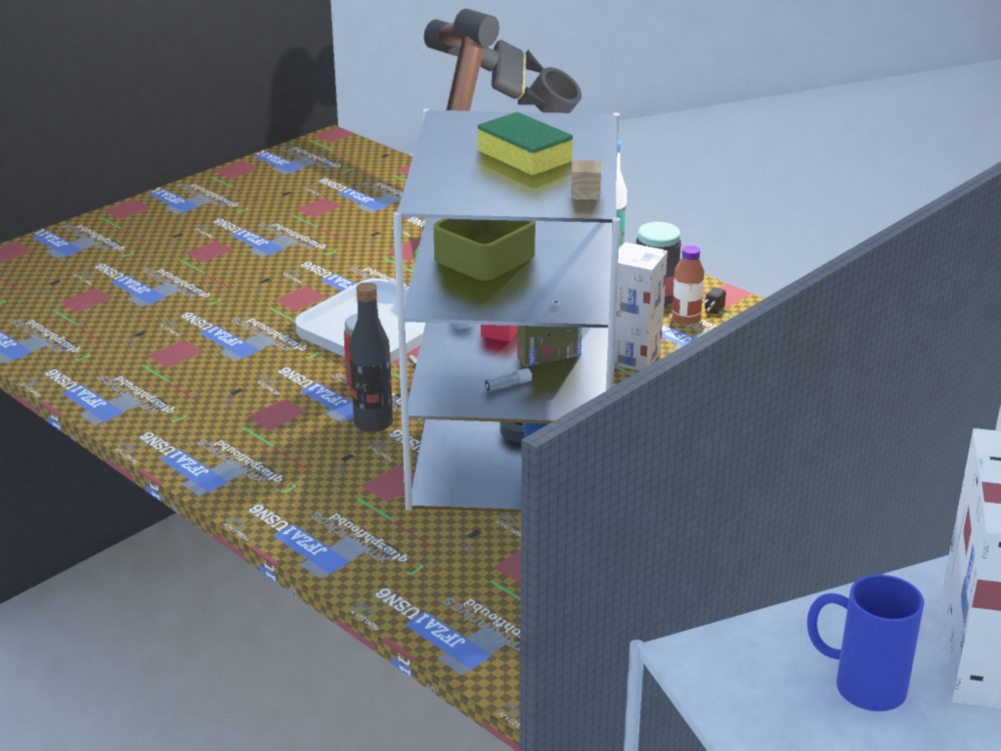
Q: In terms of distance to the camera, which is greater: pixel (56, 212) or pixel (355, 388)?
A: pixel (56, 212)
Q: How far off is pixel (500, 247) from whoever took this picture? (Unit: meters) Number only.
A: 2.04
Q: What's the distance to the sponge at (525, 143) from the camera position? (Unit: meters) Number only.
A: 1.97
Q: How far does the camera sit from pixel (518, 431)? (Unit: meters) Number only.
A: 2.23
